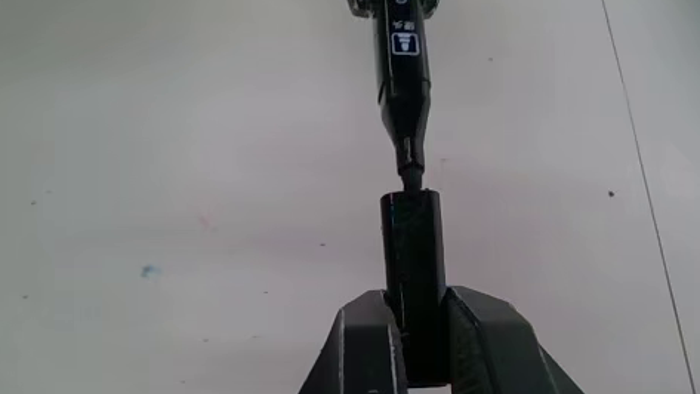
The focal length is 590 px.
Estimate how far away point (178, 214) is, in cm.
17.9
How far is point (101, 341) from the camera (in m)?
0.159
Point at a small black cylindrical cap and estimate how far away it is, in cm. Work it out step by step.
Position in the image: (416, 283)
Edge pixels: (409, 192), (422, 386)
Apparent span = sqrt((422 - 409)^2 + (386 - 192)^2) = 194 px
Real span: about 3.4 cm
Distance from the camera = focal length * real span / apparent span = 590 * 3.4 / 194 = 10.3 cm
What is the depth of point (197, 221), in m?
0.180
